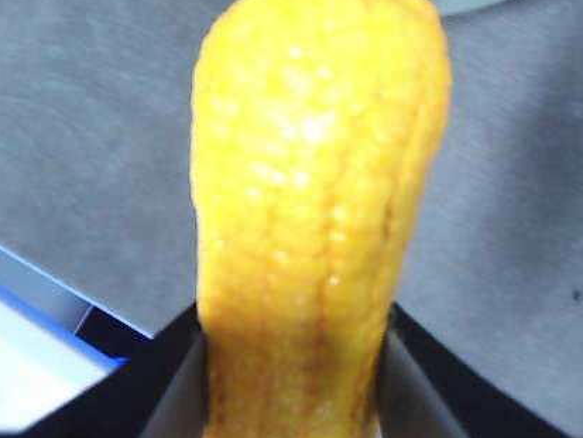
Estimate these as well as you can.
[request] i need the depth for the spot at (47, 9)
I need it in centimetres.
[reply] Around 37.9 cm.
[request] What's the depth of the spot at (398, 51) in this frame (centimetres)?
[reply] Around 9.2 cm.
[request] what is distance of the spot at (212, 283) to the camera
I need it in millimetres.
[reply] Around 107 mm.
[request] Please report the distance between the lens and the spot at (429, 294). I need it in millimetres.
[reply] Around 333 mm.
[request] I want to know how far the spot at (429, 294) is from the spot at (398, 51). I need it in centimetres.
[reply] Around 25.6 cm.
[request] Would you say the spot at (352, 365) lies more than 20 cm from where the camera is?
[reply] No.
